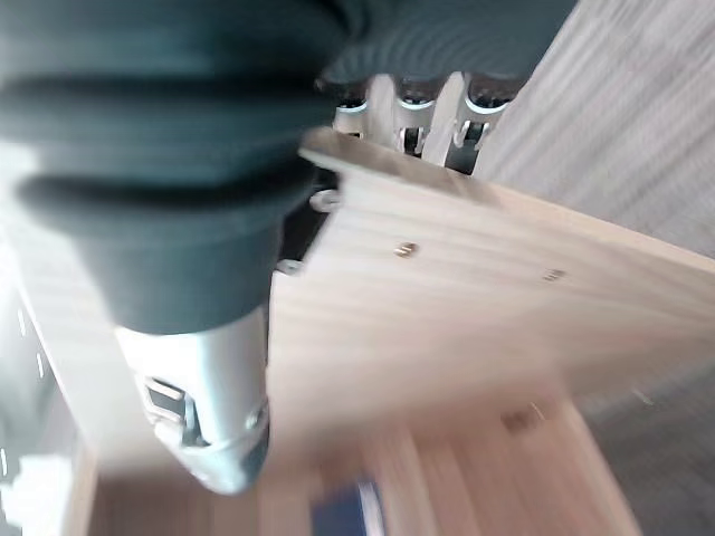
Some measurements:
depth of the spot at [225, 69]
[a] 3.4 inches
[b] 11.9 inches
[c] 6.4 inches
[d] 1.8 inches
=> d
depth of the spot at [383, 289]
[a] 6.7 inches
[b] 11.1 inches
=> a
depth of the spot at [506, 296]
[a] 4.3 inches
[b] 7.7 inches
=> b
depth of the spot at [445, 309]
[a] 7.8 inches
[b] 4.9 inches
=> a
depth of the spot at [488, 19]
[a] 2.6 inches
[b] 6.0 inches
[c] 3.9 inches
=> a
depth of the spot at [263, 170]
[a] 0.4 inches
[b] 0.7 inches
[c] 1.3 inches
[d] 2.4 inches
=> d
